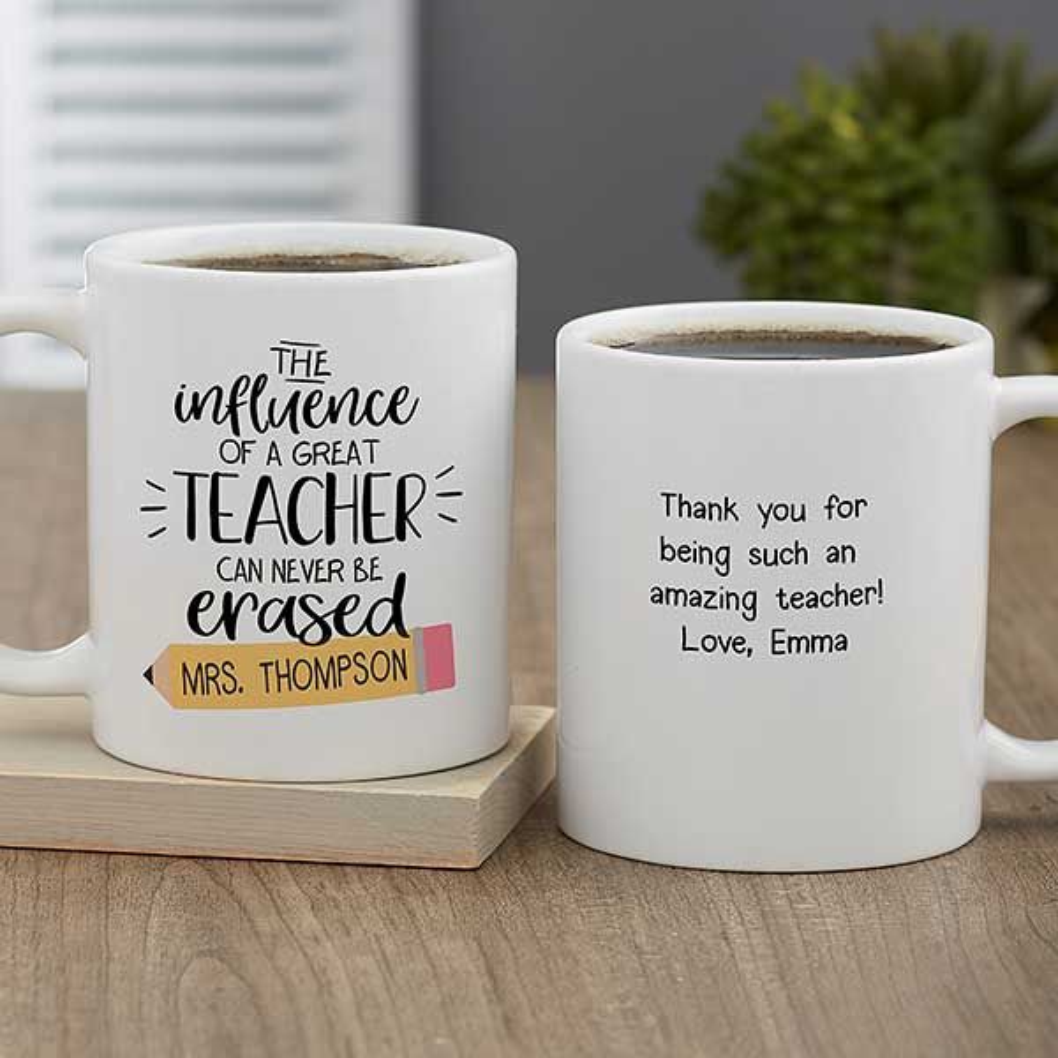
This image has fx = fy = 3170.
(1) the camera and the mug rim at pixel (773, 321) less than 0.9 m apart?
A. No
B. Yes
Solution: B
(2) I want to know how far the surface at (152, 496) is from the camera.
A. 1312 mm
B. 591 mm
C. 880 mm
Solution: B
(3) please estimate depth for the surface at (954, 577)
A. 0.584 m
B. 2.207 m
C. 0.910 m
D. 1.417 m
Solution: A
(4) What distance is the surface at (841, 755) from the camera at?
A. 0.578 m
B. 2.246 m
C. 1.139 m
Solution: A
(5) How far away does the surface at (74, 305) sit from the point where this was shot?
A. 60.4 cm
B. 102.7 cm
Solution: A
